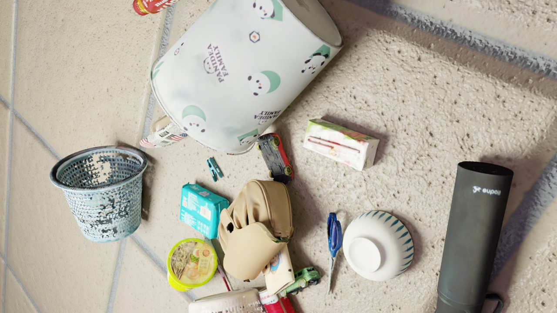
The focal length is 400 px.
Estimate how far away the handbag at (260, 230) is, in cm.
77.8
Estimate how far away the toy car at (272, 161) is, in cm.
77.3
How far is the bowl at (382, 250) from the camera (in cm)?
65.9
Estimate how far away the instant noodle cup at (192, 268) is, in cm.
93.4
